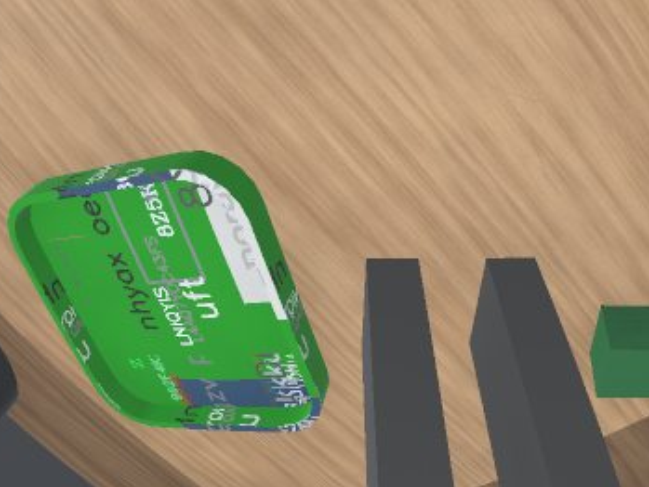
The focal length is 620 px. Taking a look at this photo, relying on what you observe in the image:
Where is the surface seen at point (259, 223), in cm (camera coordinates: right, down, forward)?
(-1.9, -0.6, 17.7)

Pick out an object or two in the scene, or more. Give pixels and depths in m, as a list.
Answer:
- tray (173, 292): 0.208 m
- cube (631, 352): 0.158 m

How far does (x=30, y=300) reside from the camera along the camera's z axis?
237 mm

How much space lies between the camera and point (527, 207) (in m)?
0.163

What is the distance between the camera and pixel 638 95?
0.455 ft

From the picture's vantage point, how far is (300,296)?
0.654 ft

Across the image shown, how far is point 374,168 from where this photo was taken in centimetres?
16.8

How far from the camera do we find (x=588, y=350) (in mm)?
186

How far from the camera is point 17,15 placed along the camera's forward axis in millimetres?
166

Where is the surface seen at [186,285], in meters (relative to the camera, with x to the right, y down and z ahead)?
(-0.046, 0.015, 0.204)

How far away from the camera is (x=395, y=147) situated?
0.163m
